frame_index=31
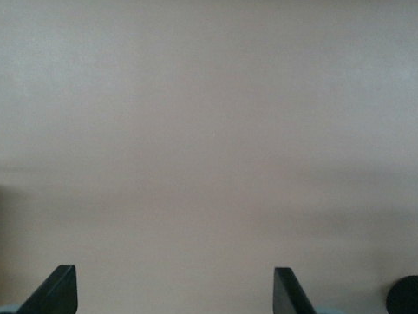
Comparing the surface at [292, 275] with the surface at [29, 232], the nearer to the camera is the surface at [292, 275].
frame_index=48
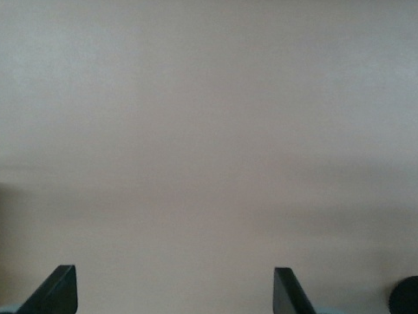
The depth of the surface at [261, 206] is 557mm.
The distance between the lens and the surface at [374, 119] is 531mm.
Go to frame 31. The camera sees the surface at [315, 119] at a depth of 540mm.
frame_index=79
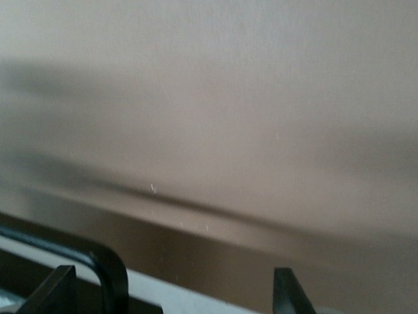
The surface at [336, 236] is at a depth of 267mm.
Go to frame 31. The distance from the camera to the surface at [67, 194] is 566mm.
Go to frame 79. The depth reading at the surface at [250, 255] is 296mm.
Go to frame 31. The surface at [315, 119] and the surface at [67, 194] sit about 430mm from each other.
